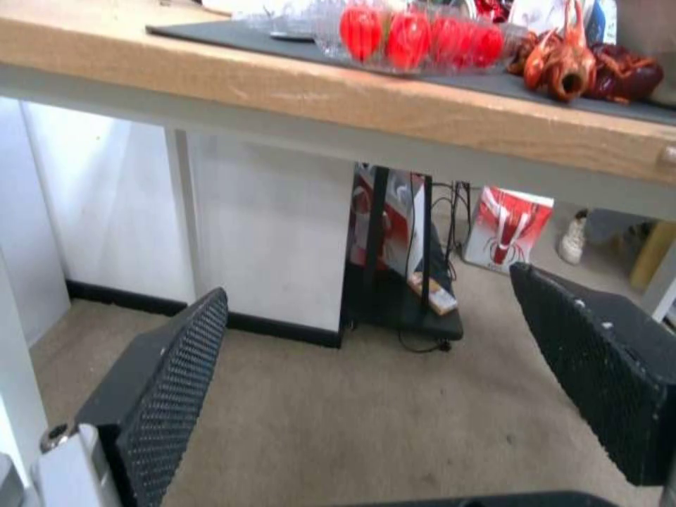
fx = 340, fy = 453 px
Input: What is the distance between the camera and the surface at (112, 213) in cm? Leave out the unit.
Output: 99.3
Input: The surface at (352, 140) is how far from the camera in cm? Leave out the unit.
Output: 22.8
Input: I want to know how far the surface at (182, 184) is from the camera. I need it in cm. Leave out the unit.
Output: 83.5
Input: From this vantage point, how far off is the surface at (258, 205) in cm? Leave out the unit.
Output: 94.9
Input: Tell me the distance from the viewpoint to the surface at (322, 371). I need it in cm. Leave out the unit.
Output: 103.6
